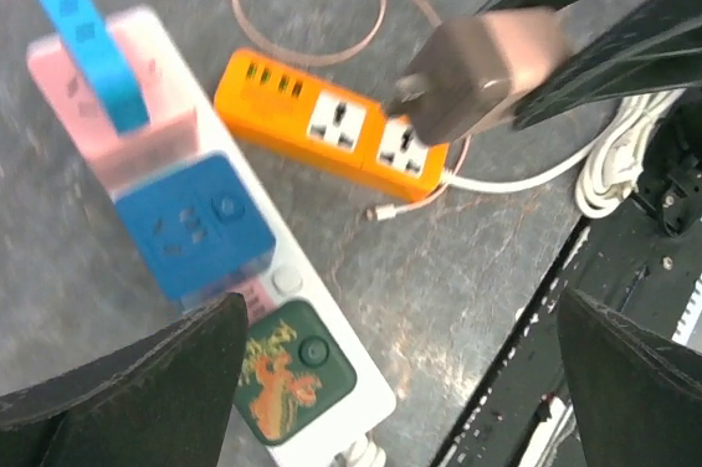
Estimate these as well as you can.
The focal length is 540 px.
Question: Along the horizontal axis, is the end effector right of the plug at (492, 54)?
A. No
B. Yes
Answer: A

Question: Which lateral direction increases the gripper's distance from the white power strip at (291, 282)?
A. right
B. left
Answer: A

Question: Does the plug need to move down or up in the image so that it reaches the white power strip?
A. up
B. down
Answer: B

Question: Along the camera's depth axis, is the white power strip closer or farther than the plug?
A. farther
B. closer
Answer: A

